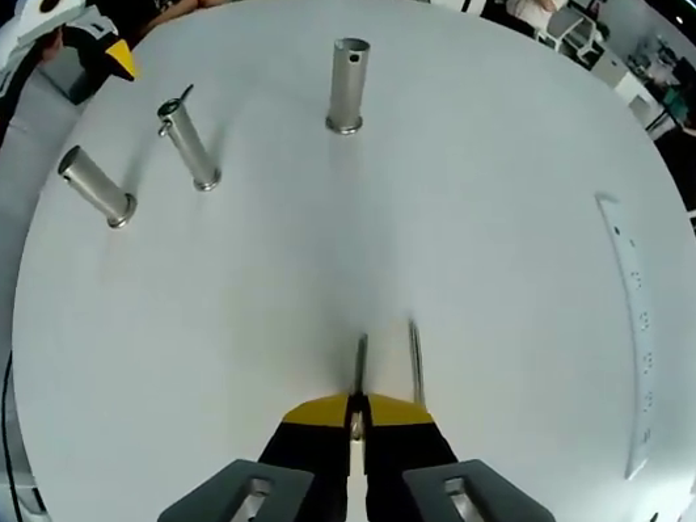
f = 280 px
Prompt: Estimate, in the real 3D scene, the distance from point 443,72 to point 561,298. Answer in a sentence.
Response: The distance separating point 443,72 and point 561,298 is roughly 23.1cm.

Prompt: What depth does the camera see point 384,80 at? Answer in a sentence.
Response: In camera coordinates, point 384,80 has a depth of 20.4cm.

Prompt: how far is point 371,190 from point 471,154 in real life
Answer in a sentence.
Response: As the crow flies, point 471,154 to point 371,190 is 8.8cm.

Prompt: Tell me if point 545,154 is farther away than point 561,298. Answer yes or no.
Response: Yes

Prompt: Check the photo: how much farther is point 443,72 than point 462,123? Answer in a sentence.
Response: The camera's distance to point 443,72 is greater than its distance to point 462,123 by 2.9cm.

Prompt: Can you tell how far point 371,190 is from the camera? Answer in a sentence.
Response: Point 371,190 sits 16.0cm from the camera.

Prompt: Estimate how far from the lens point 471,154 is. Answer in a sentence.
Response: The distance from the camera to point 471,154 comes out to 18.1cm.

